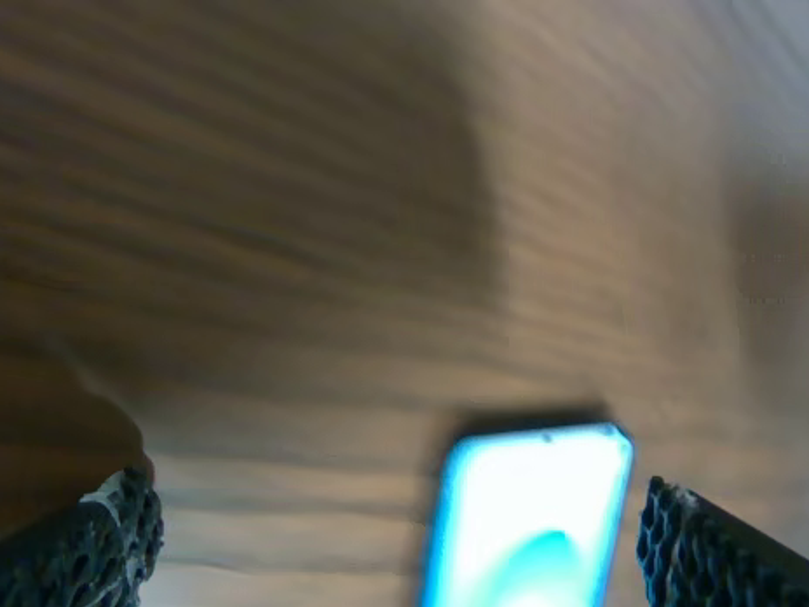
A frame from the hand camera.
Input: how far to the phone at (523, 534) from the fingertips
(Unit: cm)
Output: 7.3 cm
